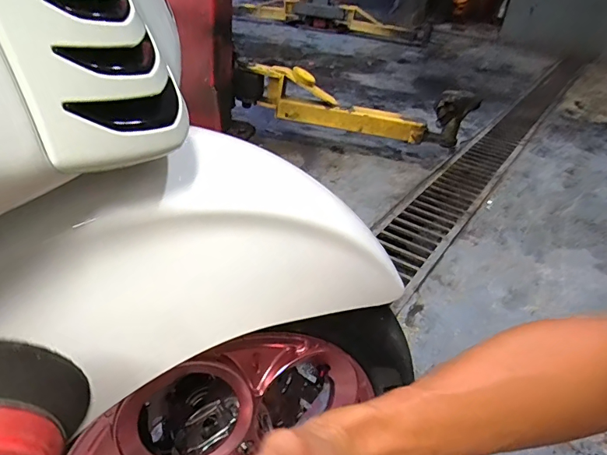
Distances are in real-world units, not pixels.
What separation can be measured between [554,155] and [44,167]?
221.1 cm

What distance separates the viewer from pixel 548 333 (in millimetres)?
321

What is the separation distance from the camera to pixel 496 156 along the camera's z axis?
1.862 metres

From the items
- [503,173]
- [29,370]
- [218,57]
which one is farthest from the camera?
[503,173]

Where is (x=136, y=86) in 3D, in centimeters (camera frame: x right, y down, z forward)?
(-8.7, -7.3, 22.6)

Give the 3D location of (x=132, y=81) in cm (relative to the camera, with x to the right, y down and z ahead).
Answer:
(-8.8, -7.5, 22.4)

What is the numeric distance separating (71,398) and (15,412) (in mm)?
29

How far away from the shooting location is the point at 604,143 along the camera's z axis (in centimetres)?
216.2

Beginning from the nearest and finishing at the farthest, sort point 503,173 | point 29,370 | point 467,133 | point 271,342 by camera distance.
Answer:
1. point 29,370
2. point 271,342
3. point 503,173
4. point 467,133

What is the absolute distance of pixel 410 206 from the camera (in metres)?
1.405

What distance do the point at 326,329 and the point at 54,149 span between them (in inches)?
11.38

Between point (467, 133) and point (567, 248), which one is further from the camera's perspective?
point (467, 133)

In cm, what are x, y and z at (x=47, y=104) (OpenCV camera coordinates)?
(-11.9, -5.7, 20.1)

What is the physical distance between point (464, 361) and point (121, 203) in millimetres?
258

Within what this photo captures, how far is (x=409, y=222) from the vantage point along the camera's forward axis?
4.390ft

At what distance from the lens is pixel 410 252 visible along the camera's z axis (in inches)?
46.85

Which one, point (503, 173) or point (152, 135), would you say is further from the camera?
point (503, 173)

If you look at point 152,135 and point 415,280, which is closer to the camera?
point 152,135

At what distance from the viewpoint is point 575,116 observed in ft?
7.675

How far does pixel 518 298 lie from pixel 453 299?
18.8 cm

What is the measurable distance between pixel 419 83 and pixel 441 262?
1.722m

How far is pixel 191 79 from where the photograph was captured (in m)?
1.534

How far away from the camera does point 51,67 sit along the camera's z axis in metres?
0.200
